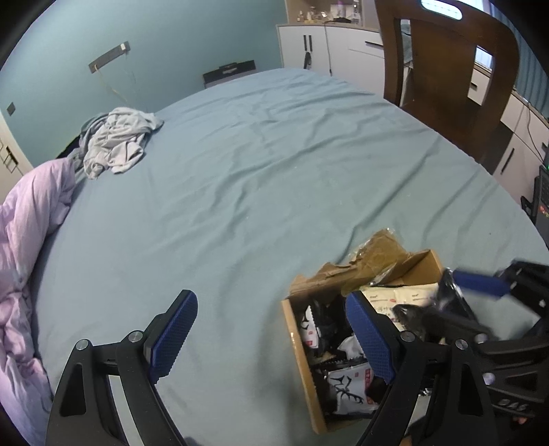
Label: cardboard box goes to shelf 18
[request] What distance separates the teal bed sheet near x=257, y=189 from the point near x=117, y=141 (mm)?
[reply] 479 mm
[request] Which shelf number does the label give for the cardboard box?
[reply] Shelf 18
[request] Camera-to-point near x=117, y=141 range (mm)?
[reply] 447 mm
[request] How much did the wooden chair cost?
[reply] I can't tell its price from a photo
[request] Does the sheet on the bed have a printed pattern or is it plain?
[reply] The sheet is plain, with no printed pattern, just a few soft creases.
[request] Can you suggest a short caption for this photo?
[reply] Cardboard box on a bed
